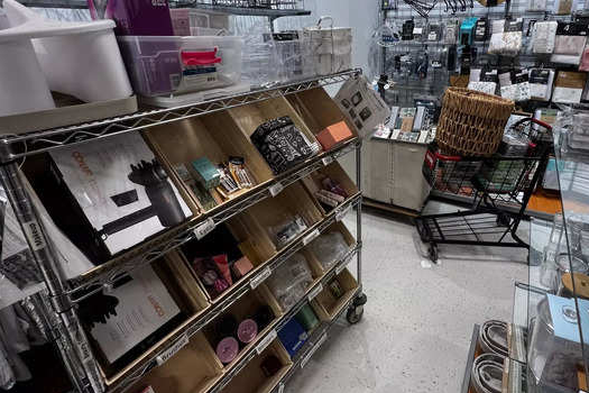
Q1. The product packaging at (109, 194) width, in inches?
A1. 9.8 inches

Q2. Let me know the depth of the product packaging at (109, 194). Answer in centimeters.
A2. 73.5 centimeters

